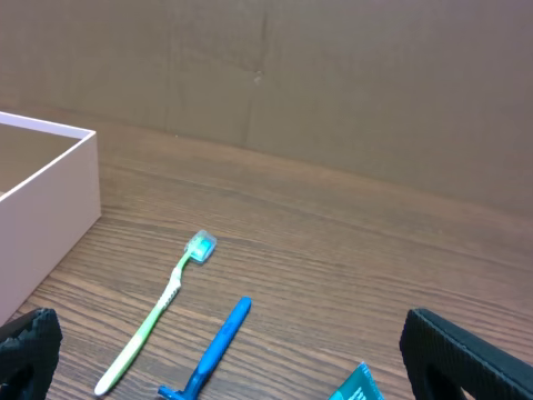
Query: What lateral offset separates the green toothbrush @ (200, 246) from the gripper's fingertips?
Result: Around 1.1 in left.
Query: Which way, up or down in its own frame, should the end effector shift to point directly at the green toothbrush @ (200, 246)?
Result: Go down.
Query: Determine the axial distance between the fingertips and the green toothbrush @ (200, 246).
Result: Roughly 9.9 in.
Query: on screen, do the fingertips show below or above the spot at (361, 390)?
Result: The fingertips appear above the spot at (361, 390) in the photo.
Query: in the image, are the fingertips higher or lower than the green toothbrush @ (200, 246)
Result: In the image, the fingertips appear lower than the green toothbrush @ (200, 246).
